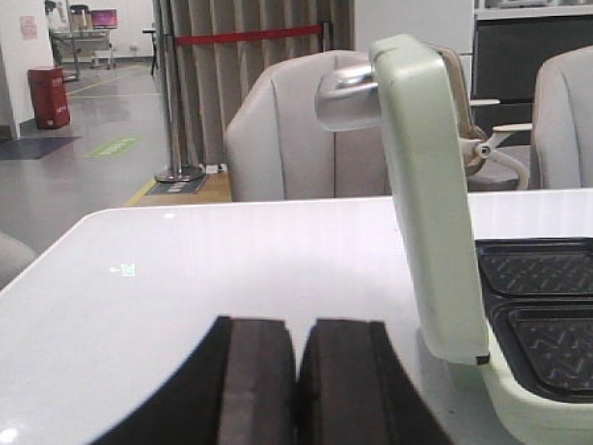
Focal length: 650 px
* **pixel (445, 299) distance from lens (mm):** 332
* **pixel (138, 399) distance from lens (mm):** 488
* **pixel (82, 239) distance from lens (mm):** 836
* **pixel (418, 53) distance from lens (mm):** 342
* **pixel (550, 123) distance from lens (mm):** 1288
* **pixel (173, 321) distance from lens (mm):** 607
